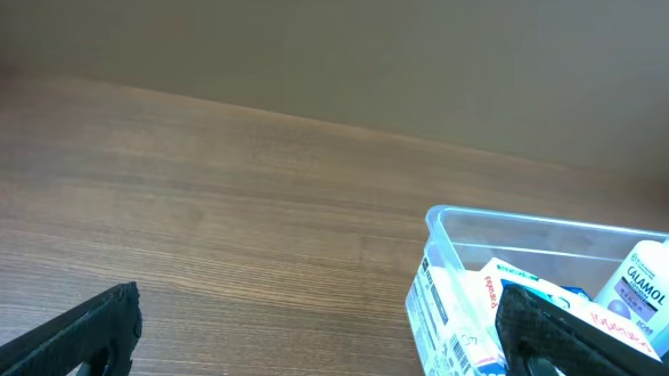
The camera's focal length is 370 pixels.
Along the tool axis, the bottle at column 643, row 292 sits beyond the tool tip by 14.7 cm.
The horizontal offset in the image from the tool tip to the bottle at column 643, row 292 is 25.4 cm to the right.
